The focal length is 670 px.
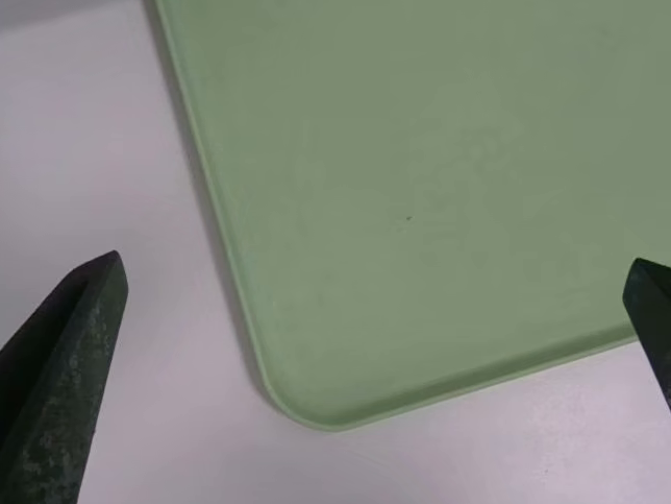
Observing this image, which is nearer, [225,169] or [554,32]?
[225,169]

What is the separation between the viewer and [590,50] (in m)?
0.345

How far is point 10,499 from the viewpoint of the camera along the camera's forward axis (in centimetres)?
7.2

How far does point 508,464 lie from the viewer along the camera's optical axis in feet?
1.055

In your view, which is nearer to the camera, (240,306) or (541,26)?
(240,306)

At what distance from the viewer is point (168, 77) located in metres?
0.328

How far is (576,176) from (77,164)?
0.242 meters

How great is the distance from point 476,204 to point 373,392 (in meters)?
0.104

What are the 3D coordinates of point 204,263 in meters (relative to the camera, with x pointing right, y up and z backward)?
(-0.062, -0.006, -0.319)

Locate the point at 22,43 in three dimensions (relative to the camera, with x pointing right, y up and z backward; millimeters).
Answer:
(-149, 99, -323)

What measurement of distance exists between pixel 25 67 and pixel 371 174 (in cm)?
17.3

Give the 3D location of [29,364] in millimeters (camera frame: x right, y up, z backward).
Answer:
(-42, -16, -91)

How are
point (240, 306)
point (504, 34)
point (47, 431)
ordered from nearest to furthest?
point (47, 431)
point (240, 306)
point (504, 34)

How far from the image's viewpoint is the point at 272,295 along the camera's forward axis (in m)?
0.318

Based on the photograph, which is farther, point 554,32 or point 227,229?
point 554,32

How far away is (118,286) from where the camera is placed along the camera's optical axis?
0.387 feet

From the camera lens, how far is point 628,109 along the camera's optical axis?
1.128ft

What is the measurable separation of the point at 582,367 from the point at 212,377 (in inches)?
7.13

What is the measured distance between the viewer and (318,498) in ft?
1.023

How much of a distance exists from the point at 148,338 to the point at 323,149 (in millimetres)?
123

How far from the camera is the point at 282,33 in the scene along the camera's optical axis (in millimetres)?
332

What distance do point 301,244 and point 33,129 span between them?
0.138 metres

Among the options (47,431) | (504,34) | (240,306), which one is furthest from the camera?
(504,34)
